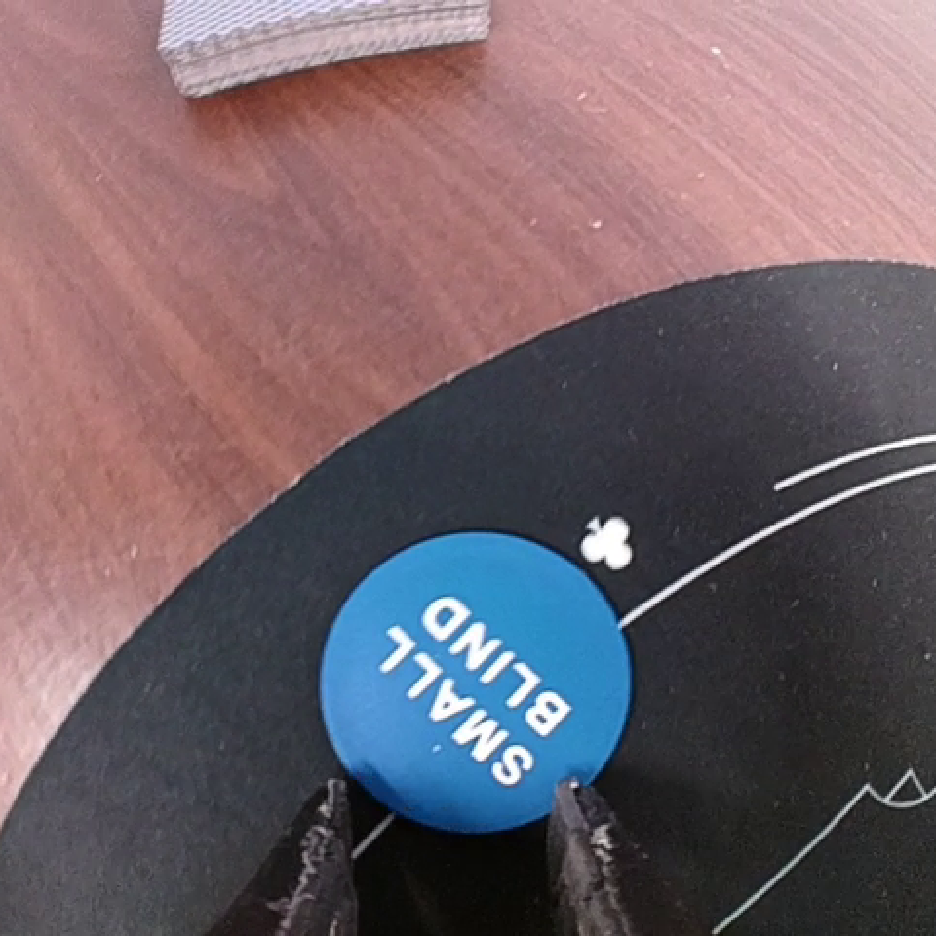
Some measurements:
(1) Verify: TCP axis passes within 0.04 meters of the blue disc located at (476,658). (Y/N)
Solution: Y
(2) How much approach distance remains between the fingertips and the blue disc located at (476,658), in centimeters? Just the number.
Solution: 1.7
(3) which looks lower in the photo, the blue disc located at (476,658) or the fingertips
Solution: the fingertips
